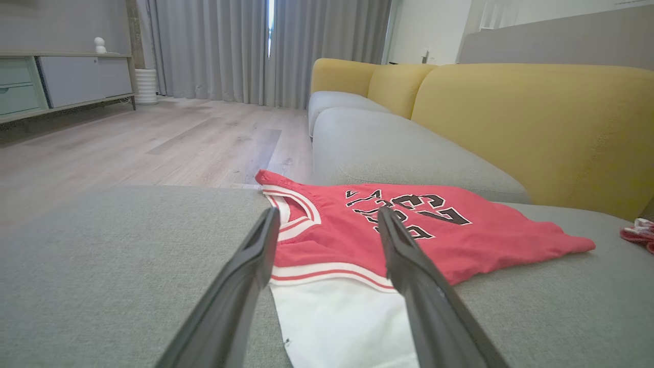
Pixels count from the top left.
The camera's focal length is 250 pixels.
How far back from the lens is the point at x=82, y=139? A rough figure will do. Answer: ~1.51 m.
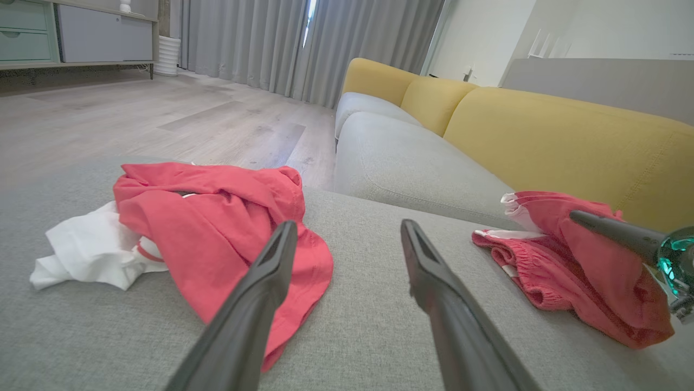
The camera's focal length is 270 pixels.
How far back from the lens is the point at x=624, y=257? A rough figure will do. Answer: ~0.23 m.
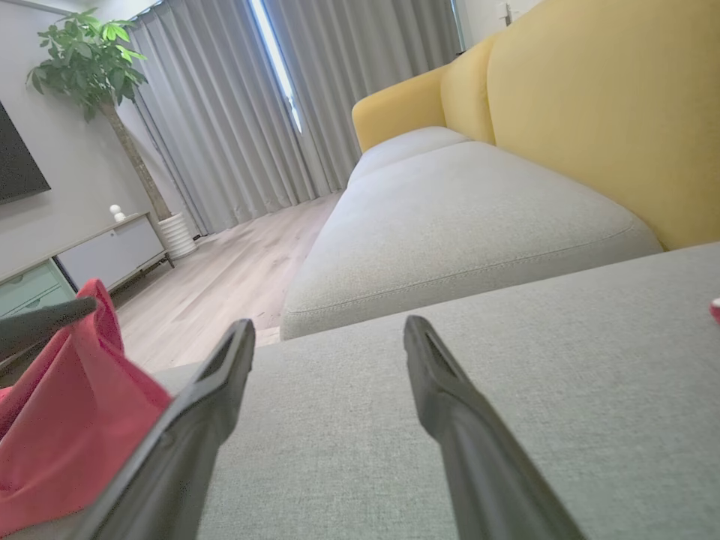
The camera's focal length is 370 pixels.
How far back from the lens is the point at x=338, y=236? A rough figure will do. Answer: ~0.79 m.
